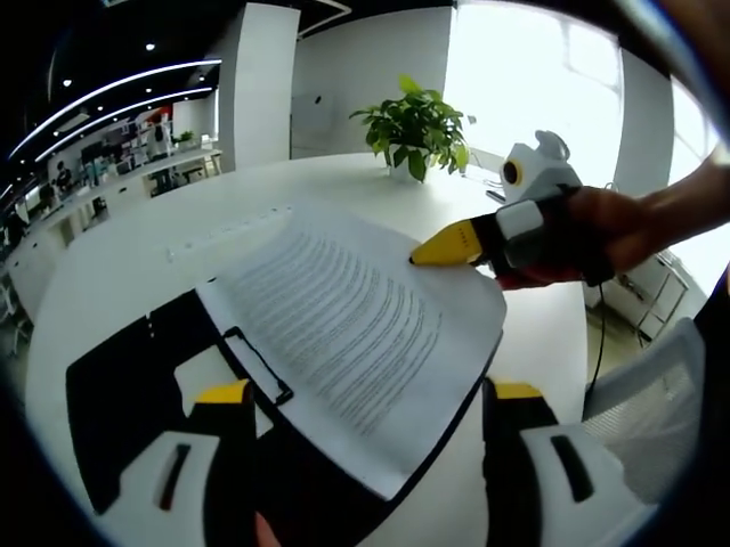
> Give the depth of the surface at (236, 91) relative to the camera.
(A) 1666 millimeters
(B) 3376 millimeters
A
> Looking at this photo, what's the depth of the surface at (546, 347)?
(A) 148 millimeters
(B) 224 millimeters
B
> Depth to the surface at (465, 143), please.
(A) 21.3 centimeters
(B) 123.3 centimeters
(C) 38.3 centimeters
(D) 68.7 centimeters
D
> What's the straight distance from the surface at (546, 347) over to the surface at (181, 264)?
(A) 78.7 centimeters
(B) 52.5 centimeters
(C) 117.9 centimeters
B
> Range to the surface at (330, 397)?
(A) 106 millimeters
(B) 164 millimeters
B
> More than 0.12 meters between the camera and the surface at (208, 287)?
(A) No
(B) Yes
B
